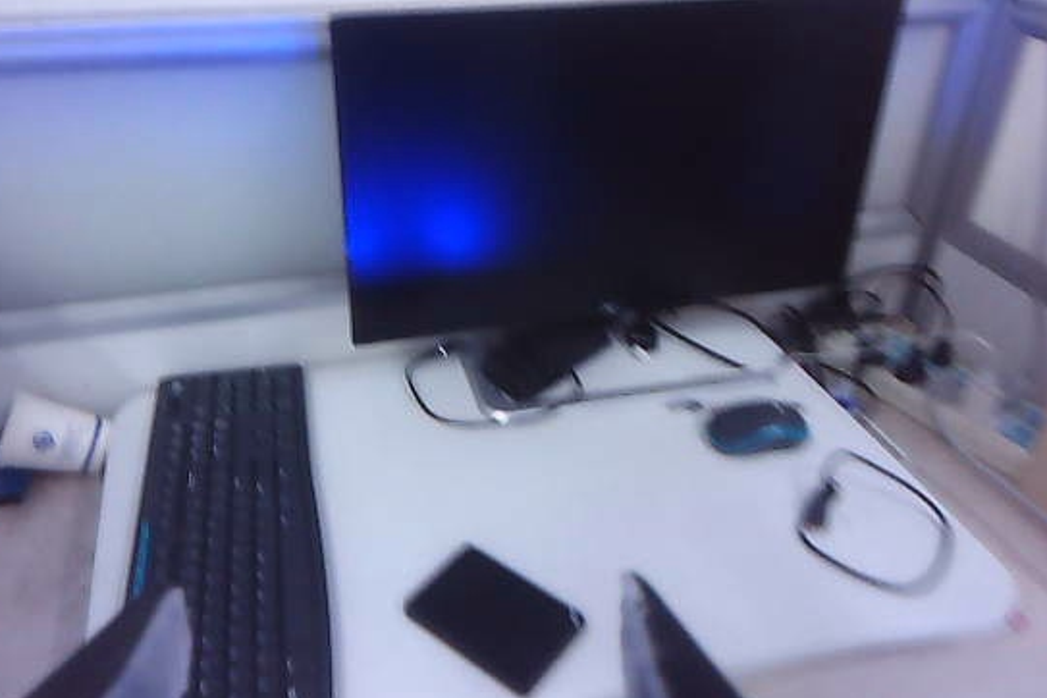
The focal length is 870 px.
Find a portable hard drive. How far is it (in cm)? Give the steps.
Pixel: (494, 617)
Opposite edges: (435, 574), (556, 660)
Apparent size = sqrt((556 - 435)^2 + (660 - 574)^2) = 148 px
True size ≈ 11.5 cm
Depth = focal length * true size / apparent size = 870 * 11.5 / 148 = 67.6 cm
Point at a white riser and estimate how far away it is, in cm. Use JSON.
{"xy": [619, 525], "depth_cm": 76.4}
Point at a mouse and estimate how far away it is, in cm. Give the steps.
Pixel: (754, 427)
Opposite edges: (704, 435), (805, 419)
Apparent size = sqrt((805 - 704)^2 + (435 - 419)^2) = 102 px
True size ≈ 9.7 cm
Depth = focal length * true size / apparent size = 870 * 9.7 / 102 = 82.7 cm
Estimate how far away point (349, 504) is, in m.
0.778
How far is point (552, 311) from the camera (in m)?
0.892
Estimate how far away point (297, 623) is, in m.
0.645
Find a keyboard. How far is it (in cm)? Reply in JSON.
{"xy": [234, 525], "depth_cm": 72.5}
